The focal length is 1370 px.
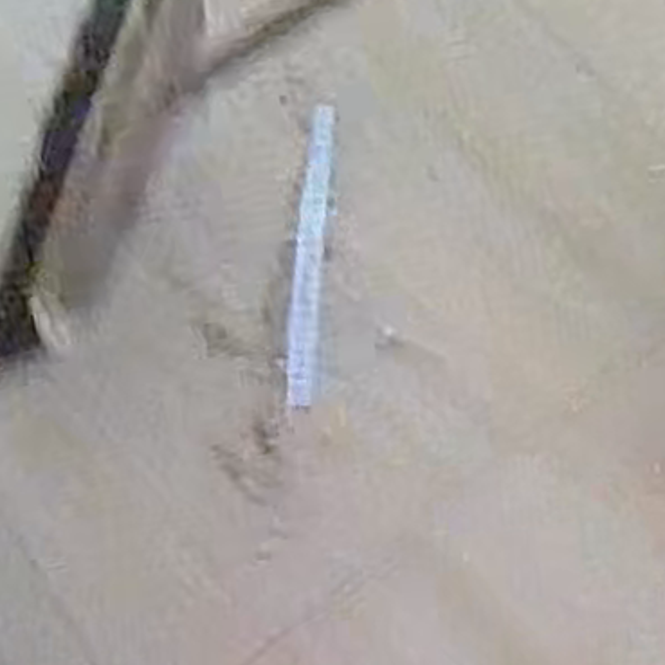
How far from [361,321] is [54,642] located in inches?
13.34

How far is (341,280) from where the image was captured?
1099 mm

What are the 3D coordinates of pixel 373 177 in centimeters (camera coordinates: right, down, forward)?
(3.5, -12.7, 114.0)

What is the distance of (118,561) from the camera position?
1.011 m

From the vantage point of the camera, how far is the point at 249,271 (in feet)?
3.578

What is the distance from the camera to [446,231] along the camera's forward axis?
1.126 metres

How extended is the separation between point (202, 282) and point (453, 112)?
0.868ft

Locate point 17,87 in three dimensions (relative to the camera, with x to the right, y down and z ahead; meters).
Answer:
(-0.310, -0.240, 1.376)

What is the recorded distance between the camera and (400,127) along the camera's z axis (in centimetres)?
115.7

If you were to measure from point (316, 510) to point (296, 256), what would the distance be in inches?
8.17

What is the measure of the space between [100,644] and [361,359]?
0.292 meters

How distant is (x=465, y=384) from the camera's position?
106.5cm

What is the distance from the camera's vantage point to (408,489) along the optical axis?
1.043 m

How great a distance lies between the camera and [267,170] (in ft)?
3.677

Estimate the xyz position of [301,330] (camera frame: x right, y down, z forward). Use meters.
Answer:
(-0.024, -0.001, 1.076)

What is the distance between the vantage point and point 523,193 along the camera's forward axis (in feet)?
3.745
